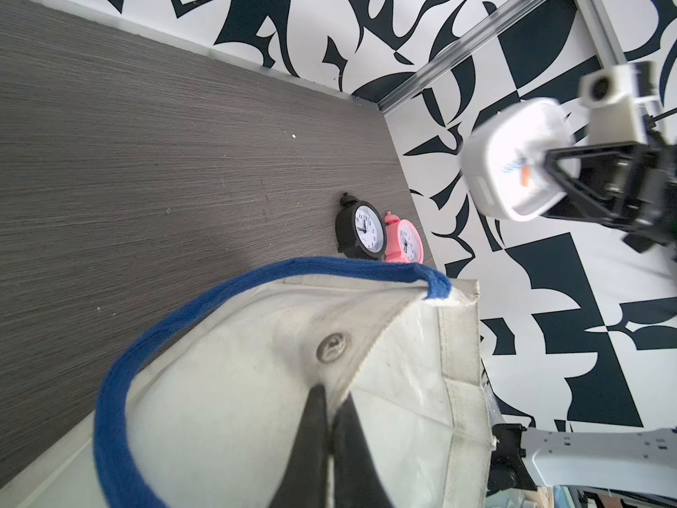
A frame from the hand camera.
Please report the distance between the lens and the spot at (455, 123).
75.7 cm.
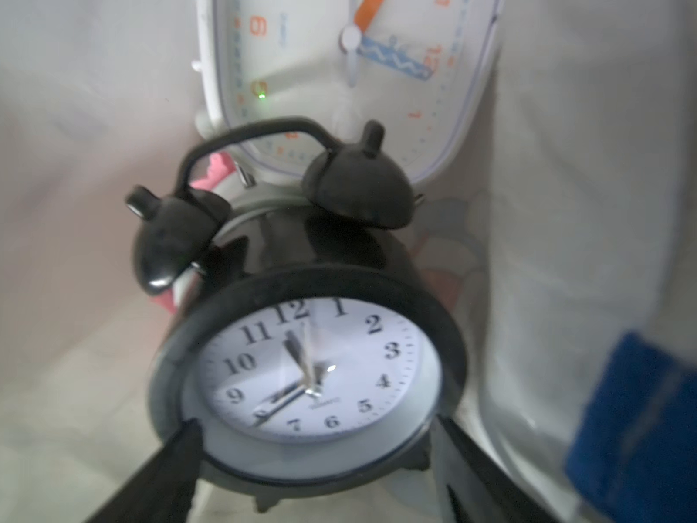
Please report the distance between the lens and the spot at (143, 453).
21.9 cm.
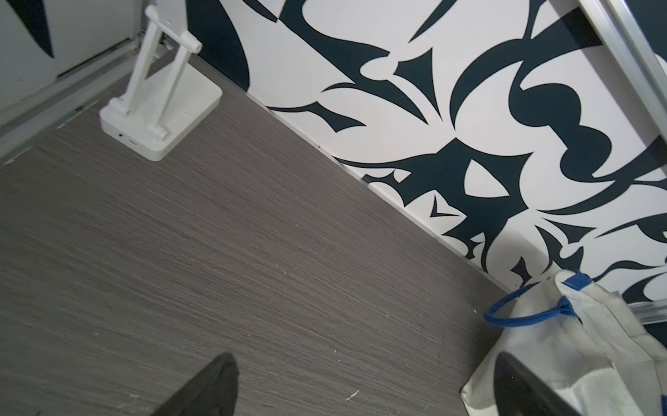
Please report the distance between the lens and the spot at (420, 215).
63.0 cm.
